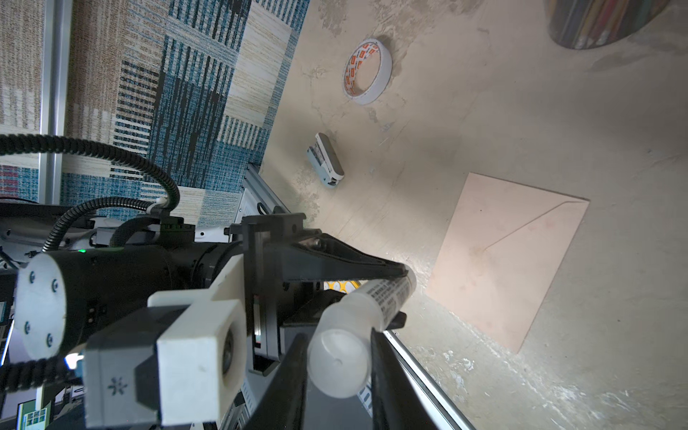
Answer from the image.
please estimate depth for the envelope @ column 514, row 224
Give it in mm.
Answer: Roughly 265 mm
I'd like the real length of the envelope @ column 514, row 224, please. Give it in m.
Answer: Roughly 0.162 m
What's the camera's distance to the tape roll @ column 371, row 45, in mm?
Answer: Roughly 404 mm
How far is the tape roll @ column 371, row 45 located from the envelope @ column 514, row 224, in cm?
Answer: Roughly 33.6 cm
